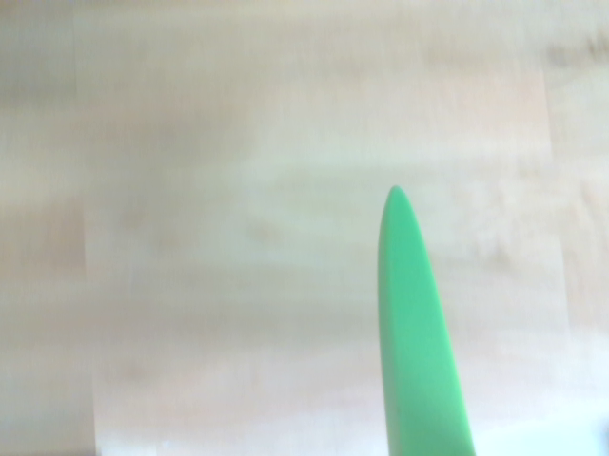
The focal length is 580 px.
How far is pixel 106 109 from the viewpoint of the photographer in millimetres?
314

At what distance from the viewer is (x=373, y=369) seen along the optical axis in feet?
1.007

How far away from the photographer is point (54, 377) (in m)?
0.307

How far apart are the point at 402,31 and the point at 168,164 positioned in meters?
0.147

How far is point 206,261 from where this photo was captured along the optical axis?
1.017ft

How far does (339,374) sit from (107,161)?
0.555 ft

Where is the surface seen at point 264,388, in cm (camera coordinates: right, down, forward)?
(-2.2, 8.8, 30.6)

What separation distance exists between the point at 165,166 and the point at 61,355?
114 millimetres

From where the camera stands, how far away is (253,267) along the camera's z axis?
1.016 ft

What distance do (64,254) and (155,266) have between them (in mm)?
49

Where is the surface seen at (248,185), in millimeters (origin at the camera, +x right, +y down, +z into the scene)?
(-31, -20, 312)

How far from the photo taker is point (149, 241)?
31.0 centimetres

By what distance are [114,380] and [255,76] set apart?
0.180 metres

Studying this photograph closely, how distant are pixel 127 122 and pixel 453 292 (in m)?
0.199

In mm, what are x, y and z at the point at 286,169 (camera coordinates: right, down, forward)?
(-10, -29, 313)

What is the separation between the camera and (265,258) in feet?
1.017

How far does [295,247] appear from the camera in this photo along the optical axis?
1.019 feet

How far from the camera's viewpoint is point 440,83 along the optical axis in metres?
0.315
